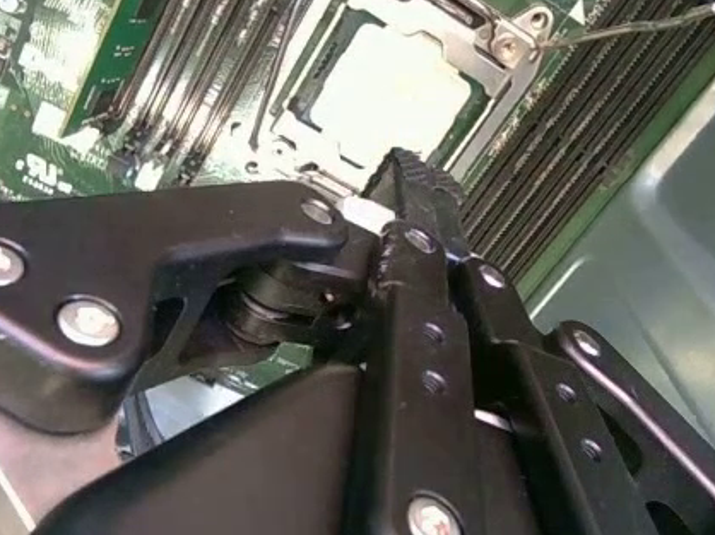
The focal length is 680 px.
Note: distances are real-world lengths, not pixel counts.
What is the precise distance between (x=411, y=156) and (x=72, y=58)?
0.428 ft

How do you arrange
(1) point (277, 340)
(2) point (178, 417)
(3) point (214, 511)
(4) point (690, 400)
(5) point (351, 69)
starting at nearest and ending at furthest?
(3) point (214, 511), (1) point (277, 340), (4) point (690, 400), (5) point (351, 69), (2) point (178, 417)

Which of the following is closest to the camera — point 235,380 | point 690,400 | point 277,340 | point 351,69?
point 277,340

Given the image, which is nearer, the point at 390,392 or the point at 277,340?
the point at 390,392

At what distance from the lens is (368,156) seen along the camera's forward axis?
9.16 inches

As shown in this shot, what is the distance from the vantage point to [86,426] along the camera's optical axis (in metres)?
0.069

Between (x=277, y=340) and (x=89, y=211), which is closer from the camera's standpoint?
(x=89, y=211)

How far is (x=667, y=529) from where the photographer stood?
0.329ft

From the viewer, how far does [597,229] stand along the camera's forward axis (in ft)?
0.824

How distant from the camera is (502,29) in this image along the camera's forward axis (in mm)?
214

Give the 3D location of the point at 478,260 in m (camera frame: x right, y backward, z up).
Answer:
(0.024, -0.133, 0.001)

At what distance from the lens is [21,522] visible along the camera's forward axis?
0.060 m

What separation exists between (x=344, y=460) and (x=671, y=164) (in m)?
0.203

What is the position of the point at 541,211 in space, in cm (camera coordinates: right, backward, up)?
(6.8, -24.8, 2.1)

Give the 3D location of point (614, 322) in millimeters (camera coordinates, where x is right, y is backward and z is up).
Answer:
(83, -220, -18)

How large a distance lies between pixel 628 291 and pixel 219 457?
0.184 metres

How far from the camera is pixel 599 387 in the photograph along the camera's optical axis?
4.37 inches

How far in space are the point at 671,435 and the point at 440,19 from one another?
0.494 feet

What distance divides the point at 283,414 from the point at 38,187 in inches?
8.17

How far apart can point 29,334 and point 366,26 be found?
0.563ft

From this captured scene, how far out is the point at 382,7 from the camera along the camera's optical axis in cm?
20.8

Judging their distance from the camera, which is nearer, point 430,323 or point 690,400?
point 430,323

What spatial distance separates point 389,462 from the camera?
68 millimetres
